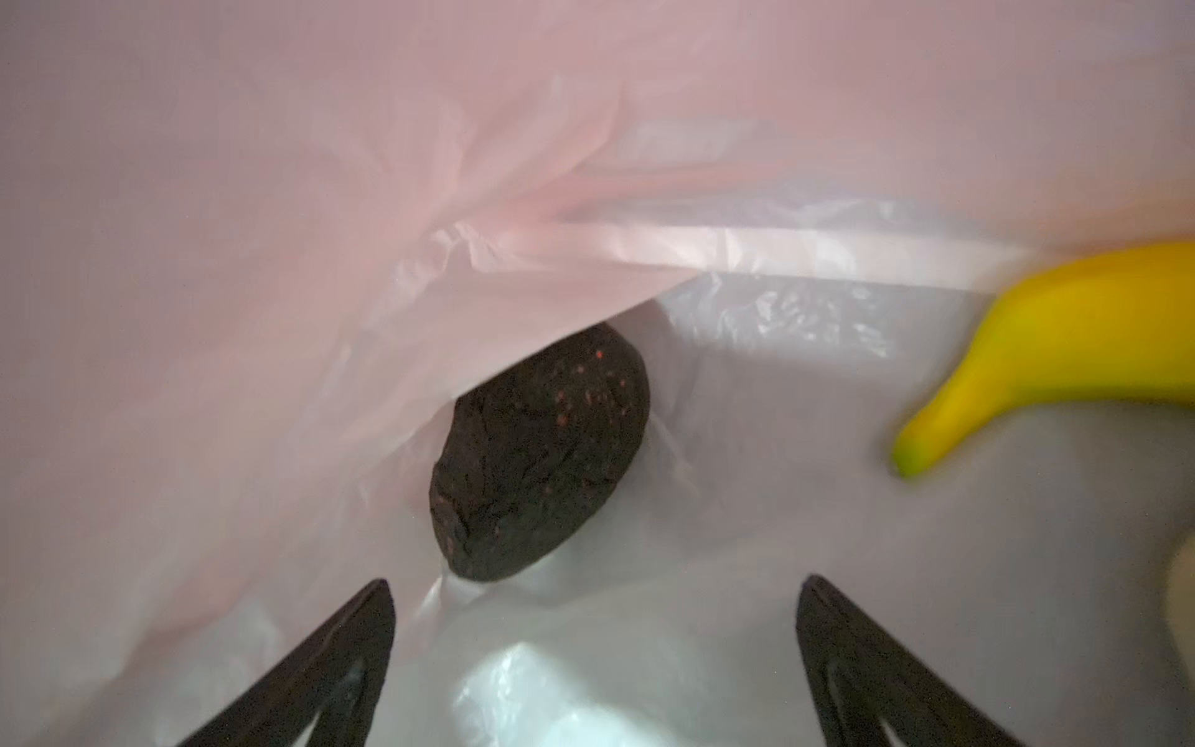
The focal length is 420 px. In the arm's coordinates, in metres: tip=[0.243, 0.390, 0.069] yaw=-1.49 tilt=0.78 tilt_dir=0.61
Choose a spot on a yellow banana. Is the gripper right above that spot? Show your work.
Yellow banana: at (1068, 353)
Where the gripper would land: (664, 556)
Offset right in the picture ~ 0.103 m
Offset up in the picture ~ 0.054 m
Picture right, in the arm's axes = (cos(yaw), sin(yaw)) = (cos(-1.49), sin(-1.49)) = (0.081, -0.997)
Picture up, in the arm's axes = (-sin(yaw), cos(yaw)) = (0.997, 0.081)
Move = offset right * picture right + offset up * picture up = 0.103 * (0.081, -0.997) + 0.054 * (0.997, 0.081) = (0.062, -0.098) m
Target = tip + move = (0.243, 0.390) + (0.062, -0.098) = (0.305, 0.292) m
Distance to move = sqrt(0.062**2 + (-0.098)**2) = 0.116 m
Lined up (within 0.02 m)? 0.116 >= 0.02, so no
